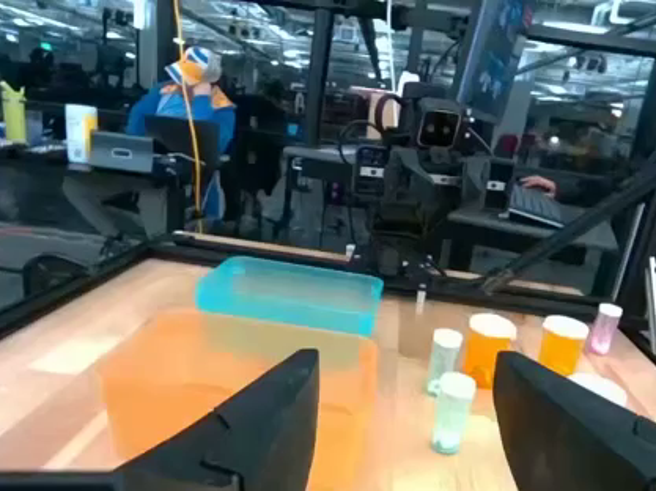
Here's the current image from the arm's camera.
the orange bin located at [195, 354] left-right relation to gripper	Left.
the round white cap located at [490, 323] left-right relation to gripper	Right.
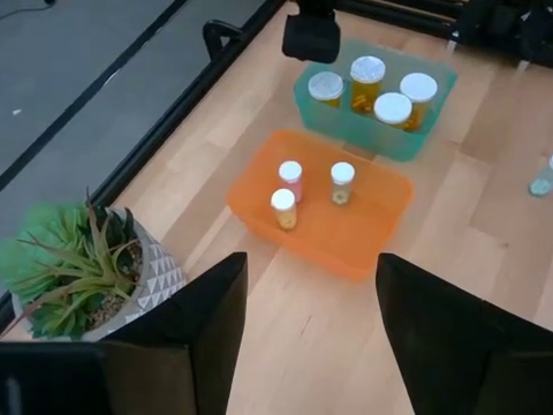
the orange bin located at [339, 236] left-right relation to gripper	Right.
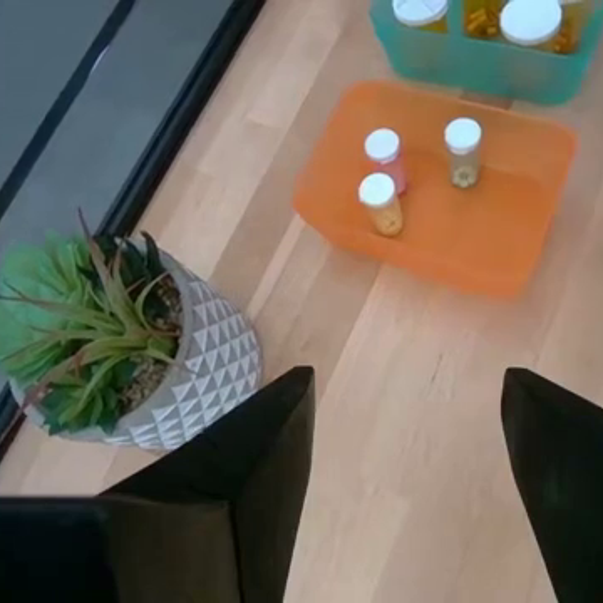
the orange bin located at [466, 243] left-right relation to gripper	Right.
